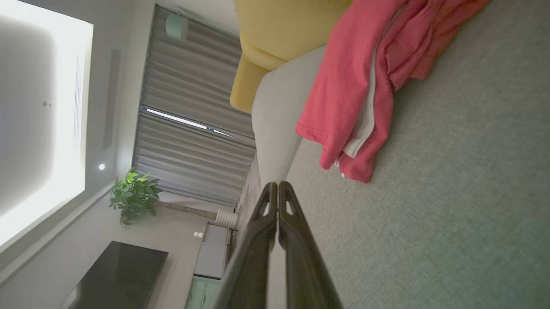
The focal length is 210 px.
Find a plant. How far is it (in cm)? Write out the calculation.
Position in the image: (134, 196)
Edge pixels: (128, 224), (140, 177)
Size in the image = √((140 − 128)² + (224 − 177)²) = 49 px
Real size ≈ 70.9 cm
Depth = focal length × real size ÷ size in the image = 210 × 70.9 ÷ 49 = 303.9 cm
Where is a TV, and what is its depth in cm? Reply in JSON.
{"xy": [115, 286], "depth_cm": 217.2}
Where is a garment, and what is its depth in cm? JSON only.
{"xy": [392, 34], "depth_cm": 15.1}
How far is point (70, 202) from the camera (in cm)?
273.7
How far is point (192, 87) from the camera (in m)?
3.395
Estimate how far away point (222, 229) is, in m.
3.167
